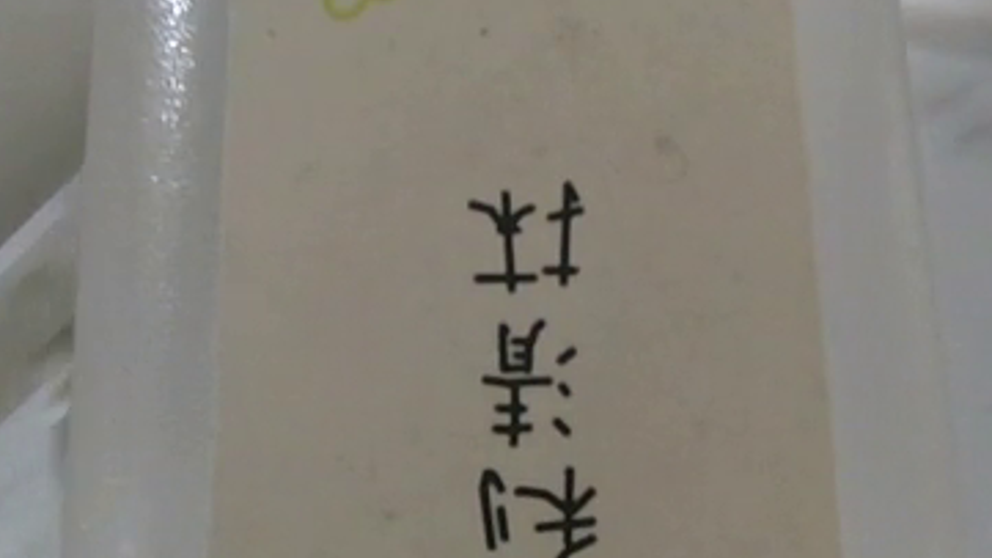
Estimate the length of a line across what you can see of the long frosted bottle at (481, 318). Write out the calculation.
Real span ≈ 4.8 cm
Edge pixels: (83, 318), (930, 318)
Span in pixels = 930 - 83 = 847 px
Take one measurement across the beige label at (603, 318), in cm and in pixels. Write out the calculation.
Real span ≈ 3.3 cm
Edge pixels: (226, 318), (817, 318)
Span in pixels = 817 - 226 = 591 px
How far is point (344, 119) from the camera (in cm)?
6.0
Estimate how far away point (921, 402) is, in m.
0.06
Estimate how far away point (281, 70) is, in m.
0.06
